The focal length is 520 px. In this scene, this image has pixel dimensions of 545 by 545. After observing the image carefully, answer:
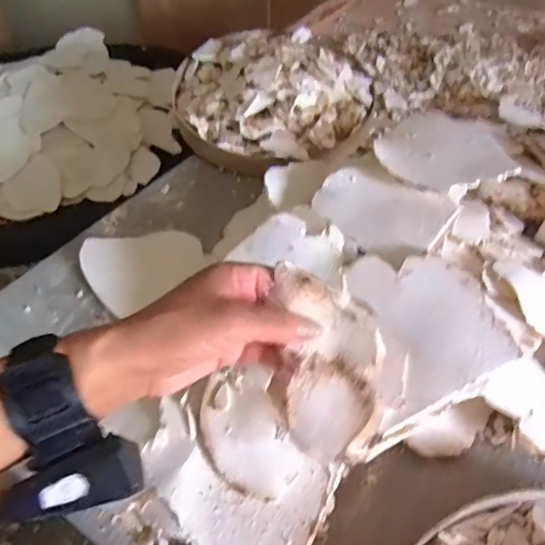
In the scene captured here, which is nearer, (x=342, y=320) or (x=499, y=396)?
(x=342, y=320)

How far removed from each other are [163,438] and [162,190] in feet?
1.203

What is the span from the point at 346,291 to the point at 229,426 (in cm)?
15.3

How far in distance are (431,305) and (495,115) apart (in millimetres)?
453

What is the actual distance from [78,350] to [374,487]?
284mm

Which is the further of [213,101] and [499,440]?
[213,101]

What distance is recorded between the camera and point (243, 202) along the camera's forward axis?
70.5 cm

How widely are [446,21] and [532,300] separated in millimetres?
741

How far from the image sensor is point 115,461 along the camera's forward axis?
274 millimetres

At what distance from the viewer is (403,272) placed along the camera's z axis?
47.7 centimetres

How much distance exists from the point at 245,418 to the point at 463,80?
664 mm

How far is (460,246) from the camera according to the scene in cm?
55.2

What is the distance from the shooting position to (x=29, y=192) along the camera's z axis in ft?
3.565

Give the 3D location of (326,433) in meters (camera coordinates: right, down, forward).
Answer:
(0.033, 0.098, 0.320)

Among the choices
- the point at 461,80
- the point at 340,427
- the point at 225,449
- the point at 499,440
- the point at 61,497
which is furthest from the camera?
the point at 461,80

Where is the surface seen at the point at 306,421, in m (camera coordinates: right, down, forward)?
(0.021, 0.092, 0.325)

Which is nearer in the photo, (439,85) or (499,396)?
(499,396)

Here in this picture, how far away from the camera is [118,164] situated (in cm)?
111.7

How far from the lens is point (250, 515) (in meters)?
0.396

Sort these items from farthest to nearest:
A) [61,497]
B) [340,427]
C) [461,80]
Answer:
[461,80]
[340,427]
[61,497]

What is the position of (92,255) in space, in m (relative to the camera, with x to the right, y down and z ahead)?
(-0.207, -0.020, 0.603)

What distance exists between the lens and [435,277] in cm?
47.2

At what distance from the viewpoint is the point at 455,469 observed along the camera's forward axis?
1.488 ft
